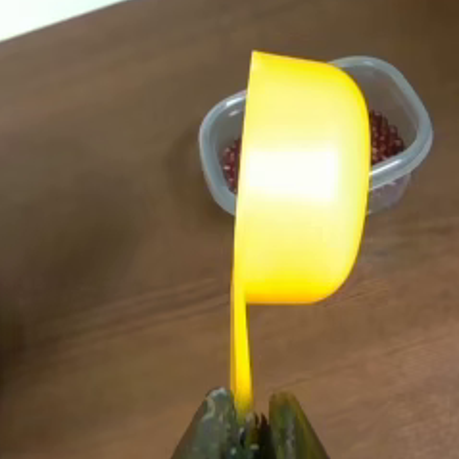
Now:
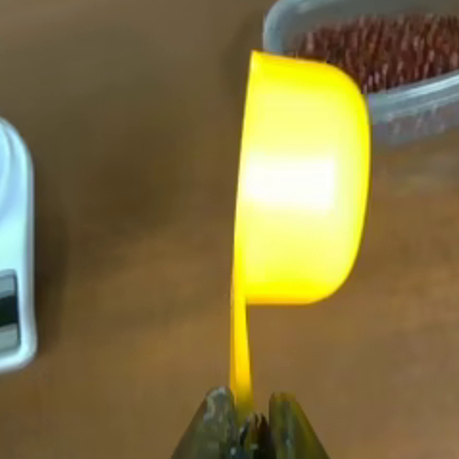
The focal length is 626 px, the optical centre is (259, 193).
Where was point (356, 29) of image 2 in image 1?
hidden
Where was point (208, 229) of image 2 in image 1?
[158, 323]
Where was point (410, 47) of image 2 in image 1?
hidden
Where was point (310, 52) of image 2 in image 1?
hidden
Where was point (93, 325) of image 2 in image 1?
[49, 426]
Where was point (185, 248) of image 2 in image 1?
[137, 343]
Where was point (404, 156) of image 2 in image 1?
hidden
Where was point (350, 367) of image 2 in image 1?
hidden
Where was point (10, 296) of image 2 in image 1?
out of view
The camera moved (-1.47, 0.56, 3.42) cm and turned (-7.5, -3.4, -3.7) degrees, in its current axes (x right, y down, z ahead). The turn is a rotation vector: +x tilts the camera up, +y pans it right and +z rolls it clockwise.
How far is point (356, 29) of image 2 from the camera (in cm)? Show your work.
In image 1: hidden, so can't triangulate
Estimated depth ≈ 44.5 cm
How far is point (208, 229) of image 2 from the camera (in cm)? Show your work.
In image 1: (158, 323)
Lens distortion: small
Without the rotation = (158, 323) rotated by (7.5, 3.4, 3.7) degrees = (192, 233)
Parallax in x = 192 − 208 = -16 px
Pixels from centre = 192 − 259 = -67 px
Depth = (focal length × move right − pixels from centre × move ahead) / parallax = (626 × (-1.47) − (-67) × 3.42) / (-16) = (-920.22 − (-229.14)) / (-16) = -691.08 / (-16) = 43.2 cm
